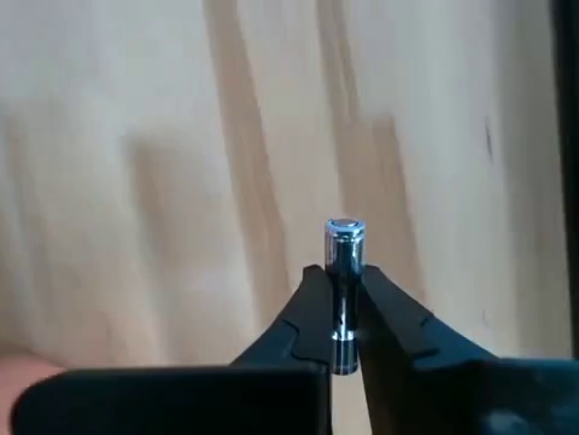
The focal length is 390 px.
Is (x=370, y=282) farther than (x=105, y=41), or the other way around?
(x=105, y=41)

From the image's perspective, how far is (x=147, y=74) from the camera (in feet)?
0.52

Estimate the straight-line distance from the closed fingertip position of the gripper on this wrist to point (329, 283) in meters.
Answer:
0.02

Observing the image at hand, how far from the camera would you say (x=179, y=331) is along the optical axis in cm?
17.0

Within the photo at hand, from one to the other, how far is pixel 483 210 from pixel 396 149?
0.05 metres

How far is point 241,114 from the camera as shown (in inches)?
6.23

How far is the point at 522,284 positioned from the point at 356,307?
0.390ft

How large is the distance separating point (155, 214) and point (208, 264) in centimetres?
3.0

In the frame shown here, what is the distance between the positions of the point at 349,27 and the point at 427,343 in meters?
0.13

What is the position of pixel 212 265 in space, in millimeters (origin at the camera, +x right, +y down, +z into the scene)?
(-32, 20, 166)

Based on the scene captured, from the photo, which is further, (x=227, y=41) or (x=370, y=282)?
(x=227, y=41)

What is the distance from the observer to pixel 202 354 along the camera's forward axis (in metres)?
0.17

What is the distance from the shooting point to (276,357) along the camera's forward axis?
0.06 meters

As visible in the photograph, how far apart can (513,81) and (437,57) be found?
33mm

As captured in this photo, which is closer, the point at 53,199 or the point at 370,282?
the point at 370,282

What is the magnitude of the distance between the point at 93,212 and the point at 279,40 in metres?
0.10

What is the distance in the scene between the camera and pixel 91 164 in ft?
0.53

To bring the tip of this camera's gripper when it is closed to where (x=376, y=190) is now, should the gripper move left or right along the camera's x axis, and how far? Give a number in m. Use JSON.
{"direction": "right", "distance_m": 0.021}

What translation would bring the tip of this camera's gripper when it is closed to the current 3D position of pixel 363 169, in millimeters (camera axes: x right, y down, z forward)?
(15, -38, 52)

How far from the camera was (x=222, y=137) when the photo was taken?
0.16 meters

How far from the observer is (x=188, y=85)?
0.516ft

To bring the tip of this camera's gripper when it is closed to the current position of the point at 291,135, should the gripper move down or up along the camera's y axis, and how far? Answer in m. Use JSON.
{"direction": "up", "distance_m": 0.052}

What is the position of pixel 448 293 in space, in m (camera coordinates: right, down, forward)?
(0.069, 0.033, 0.167)

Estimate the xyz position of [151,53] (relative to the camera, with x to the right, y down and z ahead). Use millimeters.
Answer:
(-54, -64, 156)

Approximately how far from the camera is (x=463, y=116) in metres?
0.16
